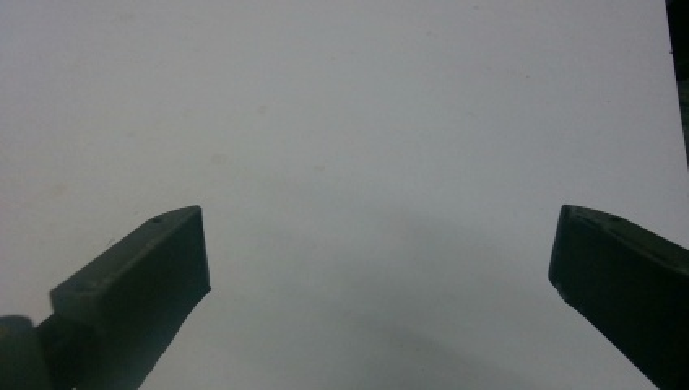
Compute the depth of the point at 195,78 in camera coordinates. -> 245 mm
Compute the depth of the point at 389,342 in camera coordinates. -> 158 mm
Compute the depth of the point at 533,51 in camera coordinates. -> 258 mm
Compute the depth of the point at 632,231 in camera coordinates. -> 73 mm
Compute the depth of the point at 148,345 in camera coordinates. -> 69 mm
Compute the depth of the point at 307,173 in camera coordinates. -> 205 mm
